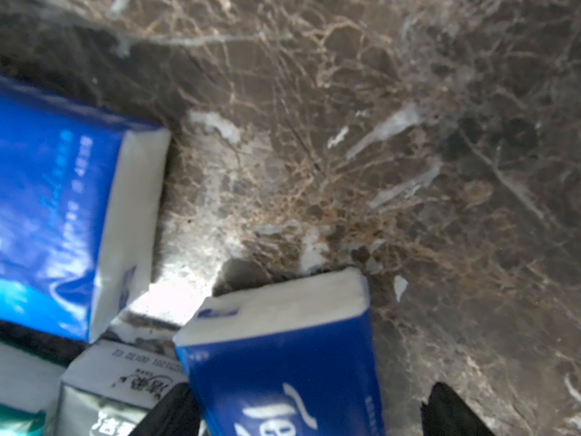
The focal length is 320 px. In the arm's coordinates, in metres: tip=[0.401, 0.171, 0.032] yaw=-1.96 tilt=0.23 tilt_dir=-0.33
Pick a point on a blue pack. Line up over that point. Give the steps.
Blue pack: at (289, 364)
Going straight down, the gripper lands at: (308, 393)
Error right in the picture ≈ -0.004 m
Error up in the picture ≈ 0.018 m
Picture right, in the arm's axes = (cos(yaw), sin(yaw)) = (cos(-1.96), sin(-1.96)) = (-0.379, -0.925)
Picture up, in the arm's axes = (-sin(yaw), cos(yaw)) = (0.925, -0.379)
Move = error right * picture right + error up * picture up = -0.004 * (-0.379, -0.925) + 0.018 * (0.925, -0.379) = (0.018, -0.003) m
New position = tip + move = (0.401, 0.171) + (0.018, -0.003) = (0.419, 0.168) m
Length of the move = sqrt(0.018^2 + (-0.003)^2) = 0.018 m
Lined up to begin with (within 0.02 m)? 0.018 < 0.02, so yes
